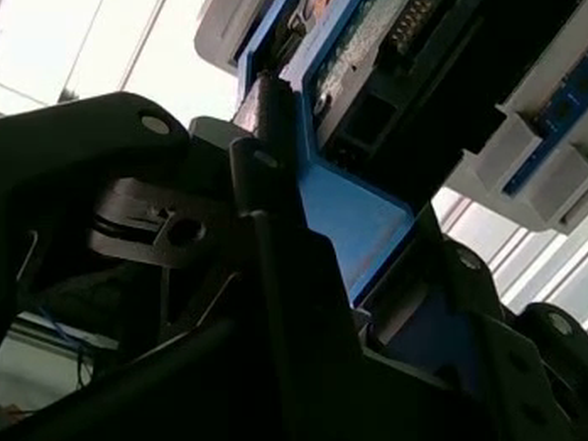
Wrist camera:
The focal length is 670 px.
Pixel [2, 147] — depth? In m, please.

Close to 0.090 metres.

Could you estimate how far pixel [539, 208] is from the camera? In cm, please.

Its depth is about 32.8 centimetres.

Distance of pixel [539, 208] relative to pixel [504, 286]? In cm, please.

~6.6 centimetres

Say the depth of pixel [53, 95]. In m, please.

Approximately 0.307 metres.

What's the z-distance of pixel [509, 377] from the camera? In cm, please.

Somewhere near 9.1 centimetres.

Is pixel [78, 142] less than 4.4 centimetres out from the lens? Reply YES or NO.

NO

